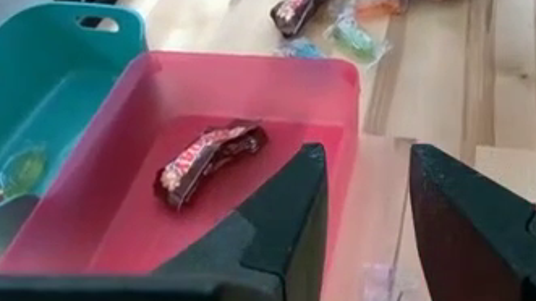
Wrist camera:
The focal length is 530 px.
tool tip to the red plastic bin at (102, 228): 33.5 cm.
